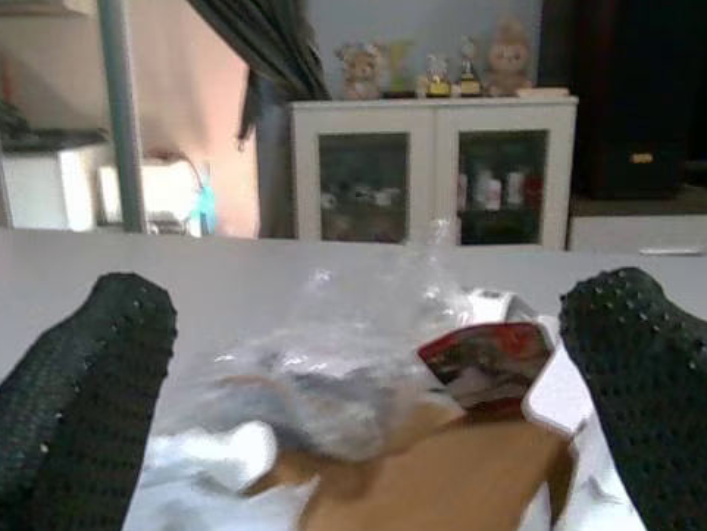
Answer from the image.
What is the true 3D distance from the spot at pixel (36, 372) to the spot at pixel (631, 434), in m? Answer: Best guess: 0.078 metres.
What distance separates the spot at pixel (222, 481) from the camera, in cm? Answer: I'd say 24.7 centimetres.
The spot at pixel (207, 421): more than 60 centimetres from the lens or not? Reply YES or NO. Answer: NO
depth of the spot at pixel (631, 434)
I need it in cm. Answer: 8.4 centimetres.
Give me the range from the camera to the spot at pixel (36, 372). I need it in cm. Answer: The camera is 6.4 centimetres from the spot at pixel (36, 372).
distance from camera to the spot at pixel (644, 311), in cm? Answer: 8.3 centimetres or so.
